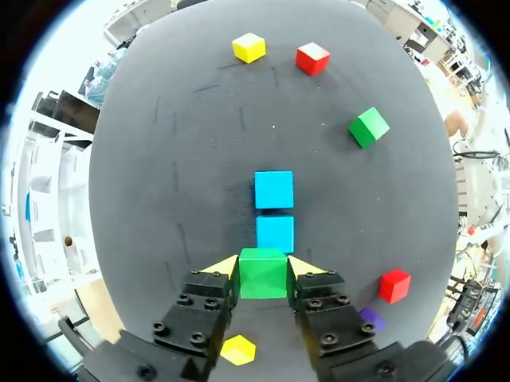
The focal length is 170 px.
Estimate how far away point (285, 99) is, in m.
0.17
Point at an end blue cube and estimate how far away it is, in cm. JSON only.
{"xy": [273, 185], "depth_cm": 13.4}
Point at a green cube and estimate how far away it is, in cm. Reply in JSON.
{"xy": [369, 126], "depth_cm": 13.1}
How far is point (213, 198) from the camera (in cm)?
16.6
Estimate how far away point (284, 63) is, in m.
0.17
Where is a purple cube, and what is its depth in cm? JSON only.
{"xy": [369, 314], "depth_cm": 13.6}
